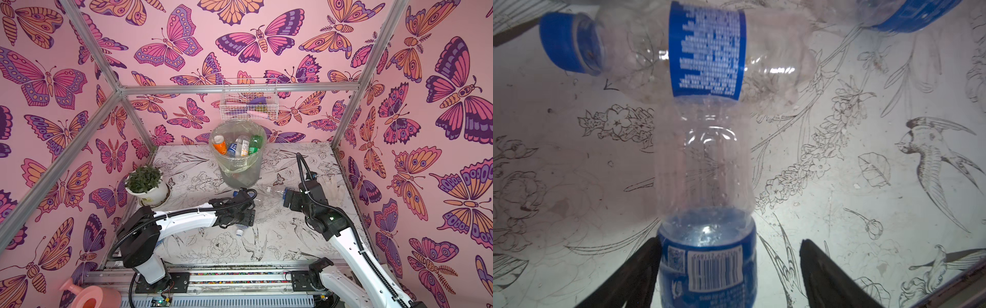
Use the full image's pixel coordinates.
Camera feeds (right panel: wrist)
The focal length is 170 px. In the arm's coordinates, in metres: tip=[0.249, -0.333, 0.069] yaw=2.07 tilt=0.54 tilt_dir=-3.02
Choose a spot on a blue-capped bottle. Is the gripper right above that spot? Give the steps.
Blue-capped bottle: at (703, 50)
Going straight down, the gripper lands at: (731, 248)
Gap right in the picture ~ -0.016 m
Gap up in the picture ~ 0.100 m
Picture right, in the arm's axes = (cos(yaw), sin(yaw)) = (cos(2.07), sin(2.07)) = (-0.479, 0.878)
Picture up, in the arm's axes = (-sin(yaw), cos(yaw)) = (-0.878, -0.479)
Move = gap right * picture right + gap up * picture up = -0.016 * (-0.479, 0.878) + 0.100 * (-0.878, -0.479) = (-0.080, -0.062) m
Target = tip + move = (0.249, -0.333) + (-0.080, -0.062) = (0.169, -0.395) m
Distance to move = sqrt((-0.080)**2 + (-0.062)**2) = 0.101 m
Lined up (within 0.02 m)? 0.101 >= 0.02, so no
